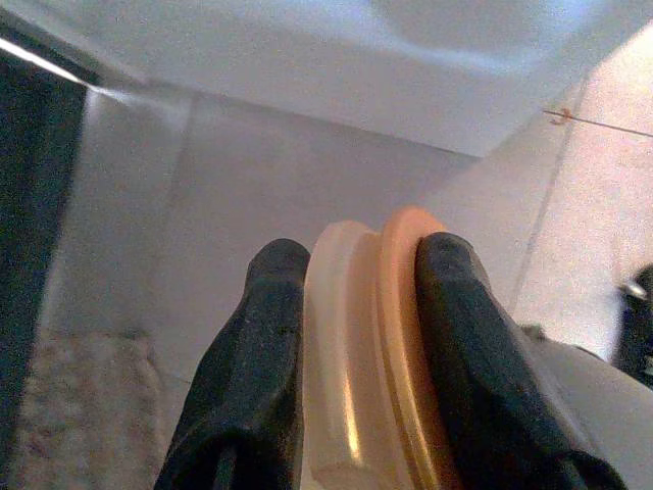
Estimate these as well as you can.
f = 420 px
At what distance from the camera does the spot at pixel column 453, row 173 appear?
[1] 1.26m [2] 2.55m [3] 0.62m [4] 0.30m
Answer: 3
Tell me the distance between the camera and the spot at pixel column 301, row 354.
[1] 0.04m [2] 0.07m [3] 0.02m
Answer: 2
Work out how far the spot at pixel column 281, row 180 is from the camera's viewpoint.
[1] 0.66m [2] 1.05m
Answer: 1
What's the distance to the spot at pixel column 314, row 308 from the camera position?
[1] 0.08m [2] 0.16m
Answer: 1
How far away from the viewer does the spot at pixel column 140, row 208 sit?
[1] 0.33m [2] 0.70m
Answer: 2
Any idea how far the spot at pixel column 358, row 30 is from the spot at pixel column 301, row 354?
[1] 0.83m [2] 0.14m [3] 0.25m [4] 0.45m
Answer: 3
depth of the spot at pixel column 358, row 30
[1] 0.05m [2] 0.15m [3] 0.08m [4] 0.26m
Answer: 4
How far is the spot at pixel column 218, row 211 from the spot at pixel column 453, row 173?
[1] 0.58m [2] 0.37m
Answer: 2
